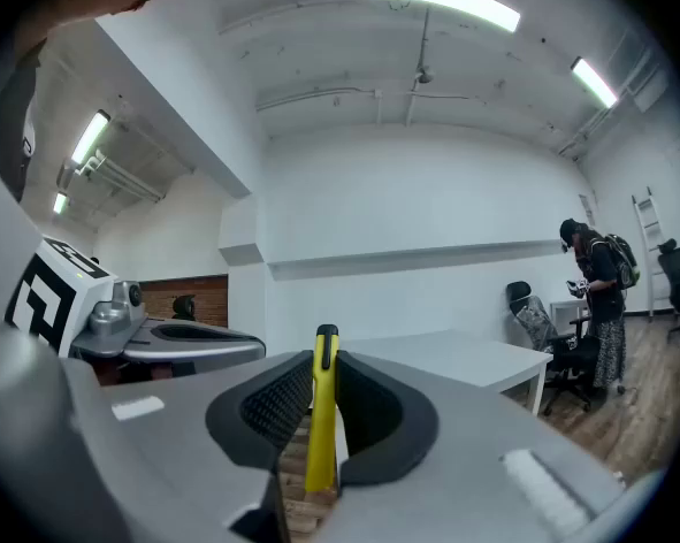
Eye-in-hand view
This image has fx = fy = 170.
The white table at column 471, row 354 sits 4.4 ft from the camera.
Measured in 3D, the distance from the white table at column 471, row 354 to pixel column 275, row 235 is 7.1 ft.
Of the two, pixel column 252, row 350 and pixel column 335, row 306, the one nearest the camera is pixel column 252, row 350.
